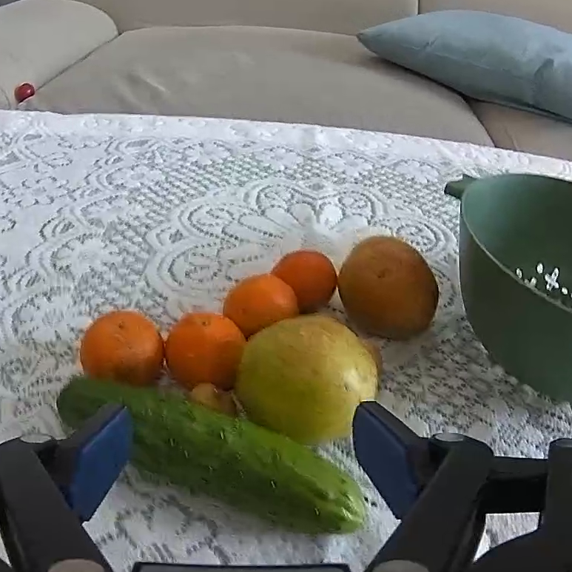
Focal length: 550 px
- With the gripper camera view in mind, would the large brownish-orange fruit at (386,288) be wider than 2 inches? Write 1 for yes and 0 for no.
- 1
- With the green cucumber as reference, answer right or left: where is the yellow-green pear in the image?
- right
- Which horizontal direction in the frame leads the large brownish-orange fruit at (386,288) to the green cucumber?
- left
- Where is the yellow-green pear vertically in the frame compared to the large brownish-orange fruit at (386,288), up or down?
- down
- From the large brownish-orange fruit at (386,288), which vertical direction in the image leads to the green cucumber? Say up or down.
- down
